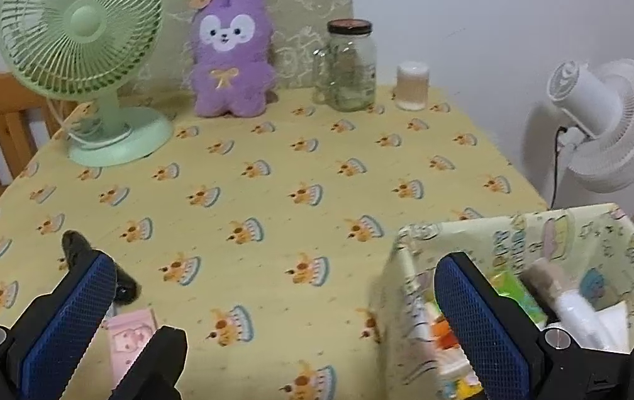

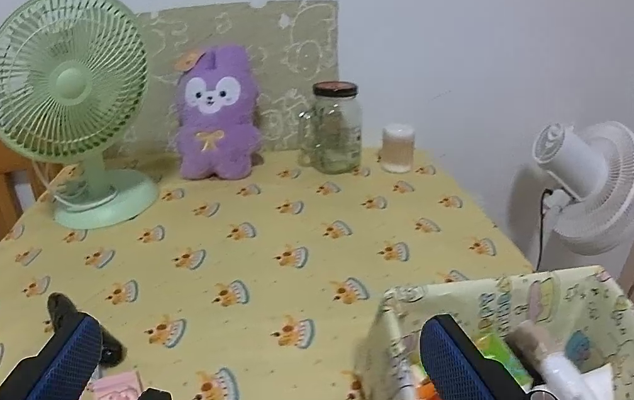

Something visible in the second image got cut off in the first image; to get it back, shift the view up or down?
Up
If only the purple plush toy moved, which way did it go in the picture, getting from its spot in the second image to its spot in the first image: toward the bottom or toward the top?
Toward the top
